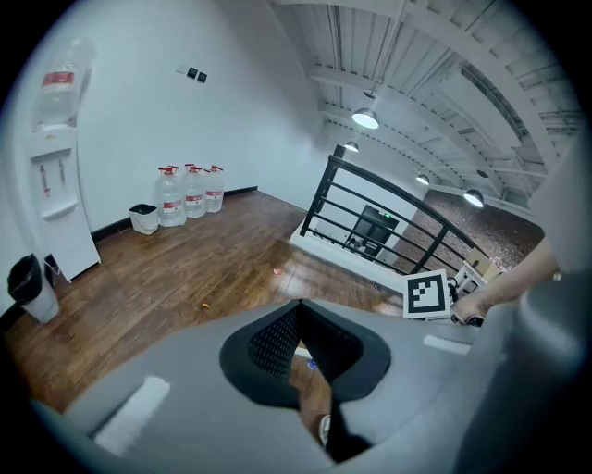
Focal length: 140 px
deeper of the point at <192, 167> and the point at <218, 312> = the point at <192, 167>
farther item, the point at <365, 139> vs the point at <231, 160> = the point at <365, 139>
the point at <316, 322> depth value = 3 inches
